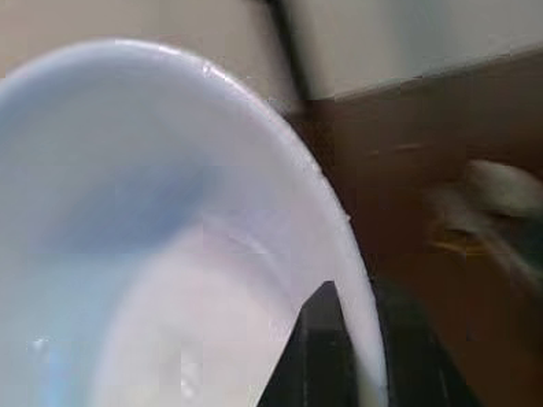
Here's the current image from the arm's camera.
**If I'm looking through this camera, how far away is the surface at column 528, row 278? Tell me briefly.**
Close to 12.9 in.

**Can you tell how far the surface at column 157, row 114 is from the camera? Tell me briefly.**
Roughly 4.5 in from the viewpoint.

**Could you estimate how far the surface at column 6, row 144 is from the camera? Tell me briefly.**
Estimated at 5.3 in.

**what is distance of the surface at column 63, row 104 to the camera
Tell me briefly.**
Maybe 4.9 in.

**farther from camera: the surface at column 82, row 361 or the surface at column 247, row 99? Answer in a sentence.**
The surface at column 82, row 361 is farther.

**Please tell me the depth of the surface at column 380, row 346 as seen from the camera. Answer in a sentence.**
It's roughly 3.0 in from the lens.

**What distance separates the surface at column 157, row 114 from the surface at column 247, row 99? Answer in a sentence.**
They're about 1.3 in apart.

